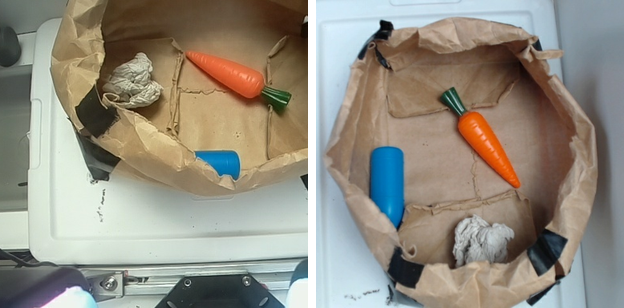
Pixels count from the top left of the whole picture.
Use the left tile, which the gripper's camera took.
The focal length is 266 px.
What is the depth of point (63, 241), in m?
0.283
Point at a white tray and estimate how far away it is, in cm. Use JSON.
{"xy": [221, 222], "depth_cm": 28.2}
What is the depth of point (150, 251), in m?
0.281
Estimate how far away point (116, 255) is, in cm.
28.1
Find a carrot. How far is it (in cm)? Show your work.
Location: (231, 74)
Endpoints: (187, 52), (287, 102)
Size in the image = √((287 − 187)² + (102 − 52)²) = 112 px
Actual size ≈ 12.4 cm
Depth = focal length × actual size ÷ size in the image = 266 × 12.4 ÷ 112 = 29.4 cm
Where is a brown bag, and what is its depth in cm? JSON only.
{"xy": [179, 167], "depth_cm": 16.8}
